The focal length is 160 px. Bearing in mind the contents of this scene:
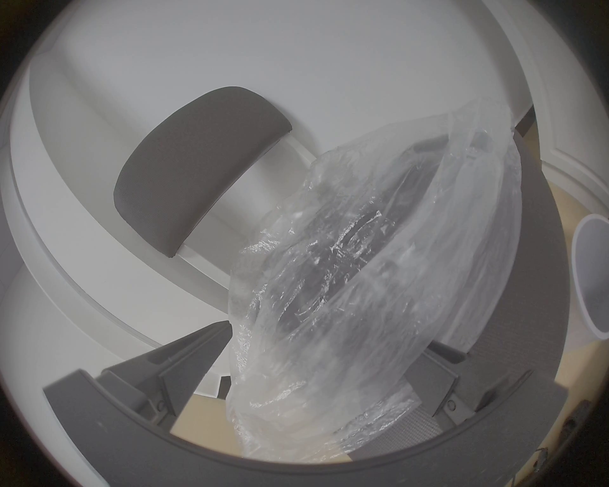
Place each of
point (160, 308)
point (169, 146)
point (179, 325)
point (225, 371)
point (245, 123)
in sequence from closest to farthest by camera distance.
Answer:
point (169, 146) < point (245, 123) < point (160, 308) < point (179, 325) < point (225, 371)

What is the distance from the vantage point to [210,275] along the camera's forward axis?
27.6 centimetres

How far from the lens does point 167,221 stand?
219mm

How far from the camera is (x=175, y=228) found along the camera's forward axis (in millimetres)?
229

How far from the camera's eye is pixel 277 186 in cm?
45.4

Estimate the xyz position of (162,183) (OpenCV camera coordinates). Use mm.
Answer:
(-235, -100, 211)

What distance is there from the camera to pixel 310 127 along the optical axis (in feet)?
1.224

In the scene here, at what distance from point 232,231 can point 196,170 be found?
29.3 centimetres

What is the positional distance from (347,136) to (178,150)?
399 millimetres

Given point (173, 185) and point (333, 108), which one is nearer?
point (173, 185)

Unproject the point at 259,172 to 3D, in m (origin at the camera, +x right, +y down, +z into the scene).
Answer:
(-0.124, -0.200, 0.426)

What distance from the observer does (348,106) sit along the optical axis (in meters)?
0.341

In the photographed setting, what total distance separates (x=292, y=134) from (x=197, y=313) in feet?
1.668

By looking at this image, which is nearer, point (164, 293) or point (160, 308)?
point (164, 293)

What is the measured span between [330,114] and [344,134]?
0.064m

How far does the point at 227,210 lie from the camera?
48.2 cm

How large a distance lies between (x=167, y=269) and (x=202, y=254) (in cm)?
9.9

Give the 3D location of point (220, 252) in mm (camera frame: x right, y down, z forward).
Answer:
(-191, 19, 352)

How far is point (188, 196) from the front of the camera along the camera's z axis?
233mm

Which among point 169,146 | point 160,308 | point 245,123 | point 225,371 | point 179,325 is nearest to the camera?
point 169,146

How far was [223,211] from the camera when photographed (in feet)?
1.581

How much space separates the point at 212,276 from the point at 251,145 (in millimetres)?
261

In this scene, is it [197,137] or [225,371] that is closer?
[197,137]
